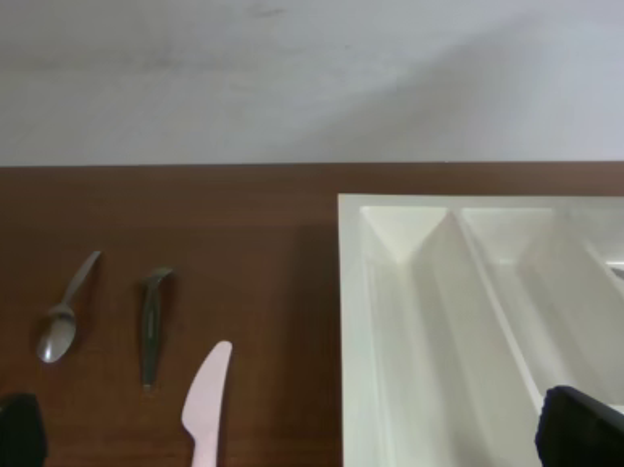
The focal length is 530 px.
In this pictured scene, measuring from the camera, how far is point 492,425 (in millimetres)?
294

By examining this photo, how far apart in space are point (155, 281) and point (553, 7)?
47.8 cm

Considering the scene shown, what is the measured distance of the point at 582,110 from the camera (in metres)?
0.59

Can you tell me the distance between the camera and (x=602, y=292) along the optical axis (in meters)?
0.35

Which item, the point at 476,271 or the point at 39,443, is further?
the point at 476,271

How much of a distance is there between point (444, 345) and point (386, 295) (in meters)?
0.06

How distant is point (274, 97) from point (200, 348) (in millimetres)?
326

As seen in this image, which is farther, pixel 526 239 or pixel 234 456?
pixel 526 239

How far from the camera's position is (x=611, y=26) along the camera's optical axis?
0.55 m

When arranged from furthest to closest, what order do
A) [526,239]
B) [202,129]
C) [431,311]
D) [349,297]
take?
[202,129]
[526,239]
[431,311]
[349,297]

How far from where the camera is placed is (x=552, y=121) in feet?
1.97

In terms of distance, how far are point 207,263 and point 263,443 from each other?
0.19 meters

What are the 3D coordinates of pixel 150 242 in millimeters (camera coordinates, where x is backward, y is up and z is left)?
(-467, -8, 145)

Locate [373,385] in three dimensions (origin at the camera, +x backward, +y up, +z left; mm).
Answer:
(-251, -73, -29)

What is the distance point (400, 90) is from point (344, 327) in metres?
0.37

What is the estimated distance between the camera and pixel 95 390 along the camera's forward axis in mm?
317

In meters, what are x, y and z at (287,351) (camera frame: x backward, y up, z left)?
(-0.347, -0.079, 0.016)

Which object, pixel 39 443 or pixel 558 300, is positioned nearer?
pixel 39 443

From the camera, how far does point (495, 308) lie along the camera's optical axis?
1.024ft

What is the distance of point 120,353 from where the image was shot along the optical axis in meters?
0.34

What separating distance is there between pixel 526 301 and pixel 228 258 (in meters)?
0.24

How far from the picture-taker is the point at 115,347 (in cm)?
34.9

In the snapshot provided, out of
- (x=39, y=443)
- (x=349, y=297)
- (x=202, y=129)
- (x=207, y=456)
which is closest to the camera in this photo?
(x=39, y=443)
